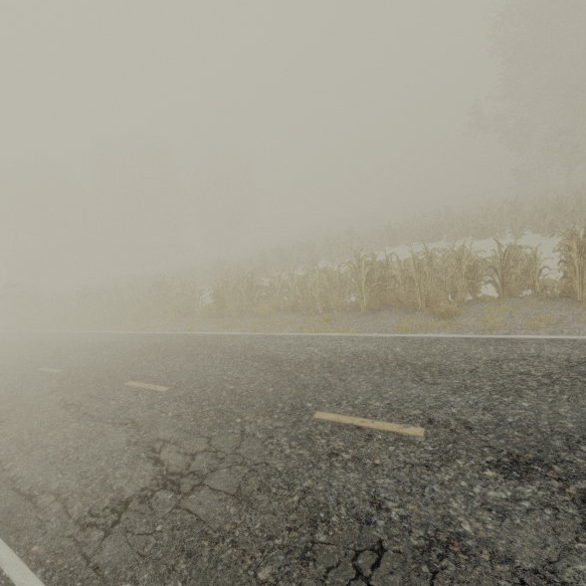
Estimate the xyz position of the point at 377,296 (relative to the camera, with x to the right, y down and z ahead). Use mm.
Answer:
(2859, 138, 10833)

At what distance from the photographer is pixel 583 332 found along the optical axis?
666cm

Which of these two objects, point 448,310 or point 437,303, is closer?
point 448,310

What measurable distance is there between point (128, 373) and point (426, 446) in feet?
27.2

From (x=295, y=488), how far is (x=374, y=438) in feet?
4.40

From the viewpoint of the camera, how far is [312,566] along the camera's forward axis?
3.16 m

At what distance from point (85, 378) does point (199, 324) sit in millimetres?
4966

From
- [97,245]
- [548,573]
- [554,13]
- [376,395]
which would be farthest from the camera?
[97,245]

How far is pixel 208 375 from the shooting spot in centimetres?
795

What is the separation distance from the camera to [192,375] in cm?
816

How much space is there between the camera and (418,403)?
5204 mm

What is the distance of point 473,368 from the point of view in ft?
19.3

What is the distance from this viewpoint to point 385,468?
4097 mm

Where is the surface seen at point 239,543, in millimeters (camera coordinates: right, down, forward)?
(-613, 2856, 3559)

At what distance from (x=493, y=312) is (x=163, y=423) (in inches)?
336

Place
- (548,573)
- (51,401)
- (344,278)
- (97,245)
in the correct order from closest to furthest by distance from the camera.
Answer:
(548,573) → (51,401) → (344,278) → (97,245)

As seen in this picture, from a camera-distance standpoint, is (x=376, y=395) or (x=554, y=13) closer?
(x=376, y=395)

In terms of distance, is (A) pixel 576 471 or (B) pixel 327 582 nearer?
(B) pixel 327 582

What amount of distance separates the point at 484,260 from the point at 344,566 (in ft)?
29.3

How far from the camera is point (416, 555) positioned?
3054mm

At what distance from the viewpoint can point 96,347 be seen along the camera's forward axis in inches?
509
